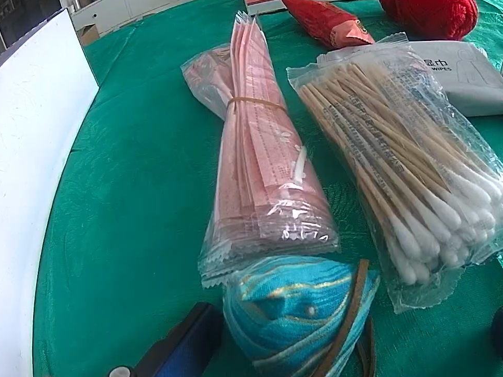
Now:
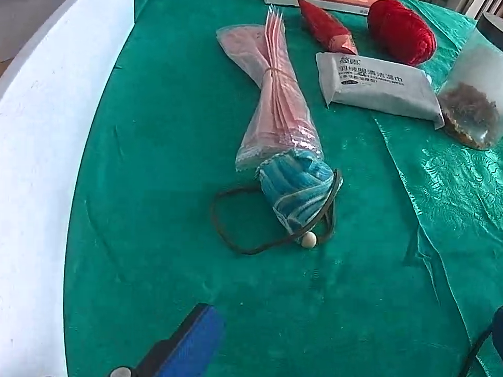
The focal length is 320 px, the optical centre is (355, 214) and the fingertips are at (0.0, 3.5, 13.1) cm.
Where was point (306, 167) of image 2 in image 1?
[277, 313]
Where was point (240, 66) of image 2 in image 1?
[206, 106]
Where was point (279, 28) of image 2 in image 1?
[251, 39]
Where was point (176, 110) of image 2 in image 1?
[139, 191]
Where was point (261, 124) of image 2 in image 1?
[220, 203]
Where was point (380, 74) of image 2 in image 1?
[412, 62]
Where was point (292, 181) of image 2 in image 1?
[260, 339]
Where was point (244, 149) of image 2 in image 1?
[207, 252]
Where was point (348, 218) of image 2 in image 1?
[400, 343]
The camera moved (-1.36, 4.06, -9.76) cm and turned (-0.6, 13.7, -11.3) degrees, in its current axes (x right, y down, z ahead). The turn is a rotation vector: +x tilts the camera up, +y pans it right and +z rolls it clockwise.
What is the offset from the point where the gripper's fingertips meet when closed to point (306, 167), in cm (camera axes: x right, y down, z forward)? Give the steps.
In image 1: (277, 313)
Lens distortion: small
Without the rotation = (277, 313) rotated by (0.6, -13.7, 11.3) degrees = (170, 292)
Parallax in x = 170 − 306 = -136 px
Pixels from centre = 170 − 355 = -185 px
Depth = (focal length × move right − pixels from centre × move ahead) / parallax = (320 × (-1.36) − (-185) × (-9.76)) / (-136) = (-435.2 − 1805.6) / (-136) = -2240.8 / (-136) = 16.5 cm
Right of the camera = (x − centre x) × depth / focal length = (306 − 355) × 16.5 / 320 = -2.5 cm
Down from the camera = (y − centre y) × depth / focal length = (167 − 214) × 16.5 / 320 = -2.4 cm
Offset = (right, down, depth) − fingertips = (-2.5, -2.4, 16.5) − (0.0, 3.5, 13.1) = (-2.5, -5.9, 3.4) cm
Would closing now pinch that exact spot? no
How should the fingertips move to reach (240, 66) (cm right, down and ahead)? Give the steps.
In image 1: (206, 106)
Lens distortion: large, but it has little effect on this depth
Without the rotation = (206, 106) rotated by (0.6, -13.7, 11.3) degrees = (129, 46)
Parallax in x = 129 − 240 = -111 px
Pixels from centre = 129 − 355 = -226 px
Depth = (focal length × move right − pixels from centre × move ahead) / parallax = (320 × (-1.36) − (-226) × (-9.76)) / (-111) = (-435.2 − 2205.76) / (-111) = -2640.96 / (-111) = 23.8 cm
Right of the camera ≈ -9.8 cm
Down from the camera ≈ -12.5 cm
Offset = (right, down, depth) − fingertips = (-9.8, -12.5, 23.8) − (0.0, 3.5, 13.1) = (-9.8, -16.0, 10.7) cm
Would closing now pinch that exact spot? no
